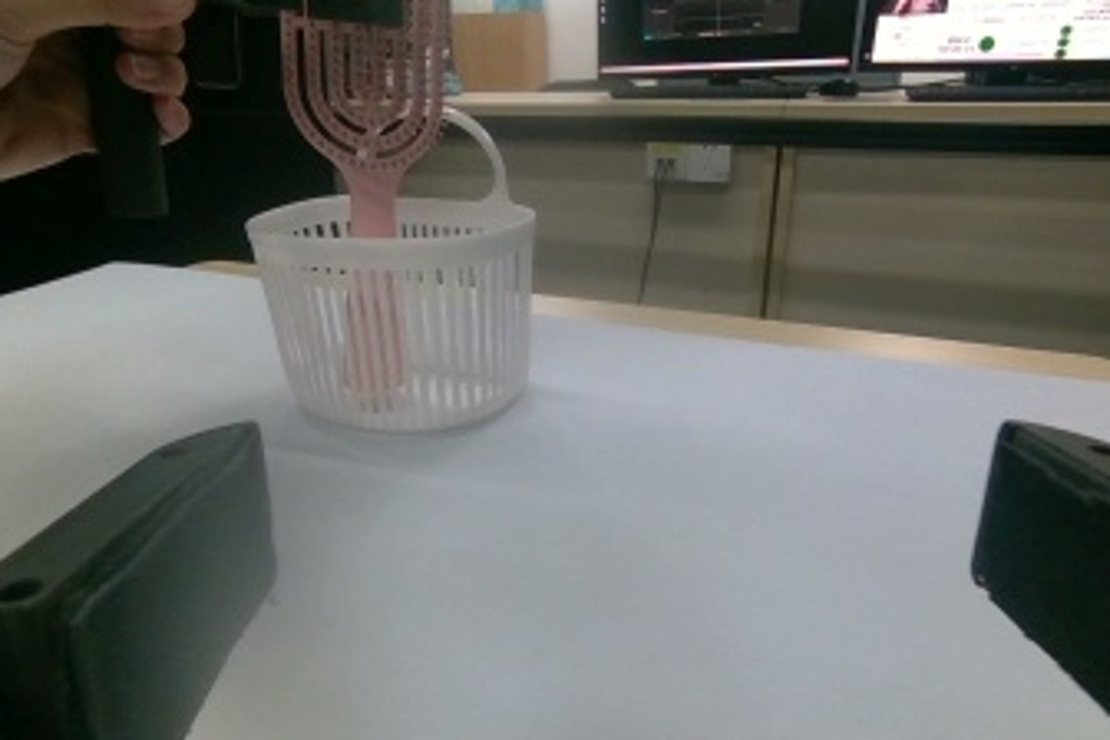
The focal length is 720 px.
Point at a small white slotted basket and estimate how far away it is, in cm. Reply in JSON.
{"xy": [401, 312], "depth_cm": 31.3}
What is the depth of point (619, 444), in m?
0.33
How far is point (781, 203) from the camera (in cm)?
143.3
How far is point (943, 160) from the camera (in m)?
1.30
